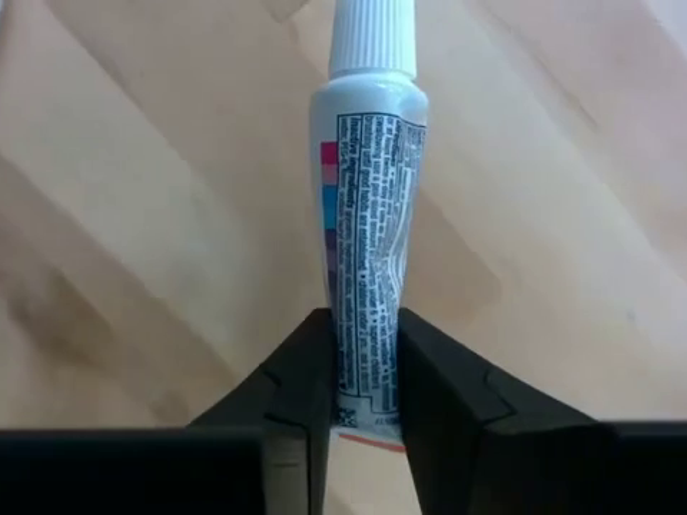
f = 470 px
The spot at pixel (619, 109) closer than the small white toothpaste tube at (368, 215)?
no
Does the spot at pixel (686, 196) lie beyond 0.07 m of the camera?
yes
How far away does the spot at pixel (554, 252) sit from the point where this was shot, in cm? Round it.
14 cm
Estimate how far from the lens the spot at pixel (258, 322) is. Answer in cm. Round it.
13 cm
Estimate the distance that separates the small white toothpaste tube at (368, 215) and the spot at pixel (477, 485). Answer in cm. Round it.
5 cm
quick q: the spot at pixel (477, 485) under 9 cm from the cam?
yes
